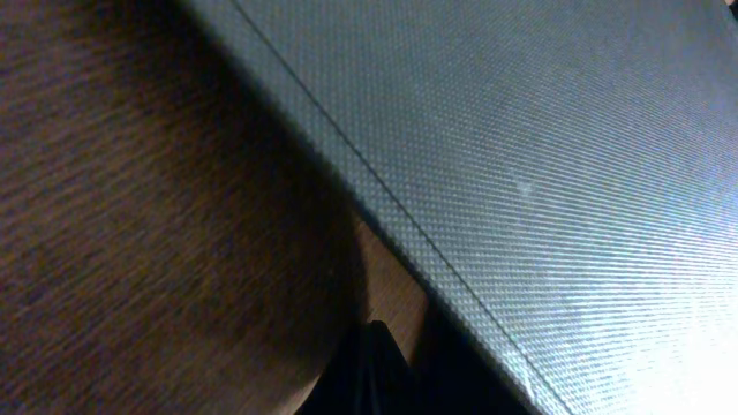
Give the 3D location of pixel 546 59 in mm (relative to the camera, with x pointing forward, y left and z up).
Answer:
(72, -34, 29)

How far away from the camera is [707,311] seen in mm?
81

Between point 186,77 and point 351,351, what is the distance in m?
0.058

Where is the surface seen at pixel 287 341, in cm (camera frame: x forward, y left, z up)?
(8.4, 1.8, -3.0)

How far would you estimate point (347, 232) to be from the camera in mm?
93

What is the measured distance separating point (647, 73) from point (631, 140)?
0.028 meters

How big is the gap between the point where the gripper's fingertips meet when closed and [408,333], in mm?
29

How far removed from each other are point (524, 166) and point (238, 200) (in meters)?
0.051

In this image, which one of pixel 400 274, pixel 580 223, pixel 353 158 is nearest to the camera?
pixel 353 158

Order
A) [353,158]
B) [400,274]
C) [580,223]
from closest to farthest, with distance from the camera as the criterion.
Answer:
[353,158] → [580,223] → [400,274]

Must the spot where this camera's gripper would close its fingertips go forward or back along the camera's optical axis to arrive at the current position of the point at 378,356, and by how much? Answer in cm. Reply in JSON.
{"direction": "back", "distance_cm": 2.3}

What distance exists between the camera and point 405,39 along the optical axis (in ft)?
0.175

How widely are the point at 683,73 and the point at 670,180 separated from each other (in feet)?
0.152

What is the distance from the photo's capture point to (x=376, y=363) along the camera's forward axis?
0.228 ft

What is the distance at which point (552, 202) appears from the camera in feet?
0.203

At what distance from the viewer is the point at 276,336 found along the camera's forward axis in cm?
8.1

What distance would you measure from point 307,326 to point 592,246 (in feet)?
0.202

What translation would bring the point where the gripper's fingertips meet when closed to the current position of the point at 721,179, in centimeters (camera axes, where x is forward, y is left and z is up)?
(1.0, -10.0, 4.2)

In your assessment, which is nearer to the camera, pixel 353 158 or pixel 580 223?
pixel 353 158

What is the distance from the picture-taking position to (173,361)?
65 mm

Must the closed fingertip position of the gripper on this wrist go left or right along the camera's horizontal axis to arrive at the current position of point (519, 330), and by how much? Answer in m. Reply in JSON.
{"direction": "right", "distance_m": 0.022}

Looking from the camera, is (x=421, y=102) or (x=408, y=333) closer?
(x=421, y=102)

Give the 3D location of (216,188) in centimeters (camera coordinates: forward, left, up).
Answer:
(6.6, 2.7, 0.4)

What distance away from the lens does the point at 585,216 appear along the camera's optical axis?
2.60 inches

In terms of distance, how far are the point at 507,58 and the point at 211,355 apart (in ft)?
0.252

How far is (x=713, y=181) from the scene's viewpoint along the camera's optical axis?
0.331ft
